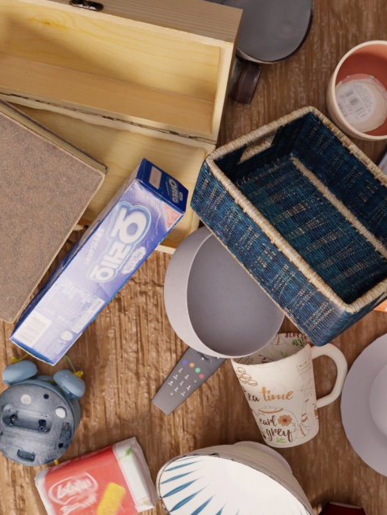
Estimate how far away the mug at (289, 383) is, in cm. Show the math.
Edges: (275, 336), (317, 433)
True span ≈ 11.0 cm
Span in pixels = √((317 − 275)² + (433 − 336)²) = 106 px
Focal length ≈ 730 px
Distance from the camera = focal length × true span / span in pixels = 730 × 11.0 / 106 = 75.8 cm
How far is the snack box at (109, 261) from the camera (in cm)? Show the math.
Edges: (172, 176), (30, 354)
True span ≈ 21.8 cm
Span in pixels = √((172 − 30)² + (354 − 176)²) = 228 px
Distance from the camera = focal length × true span / span in pixels = 730 × 21.8 / 228 = 69.8 cm
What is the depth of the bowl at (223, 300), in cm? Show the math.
Edges: (172, 254), (259, 350)
True span ≈ 12.8 cm
Span in pixels = √((259 − 172)² + (350 − 254)²) = 130 px
Distance from the camera = focal length × true span / span in pixels = 730 × 12.8 / 130 = 71.9 cm
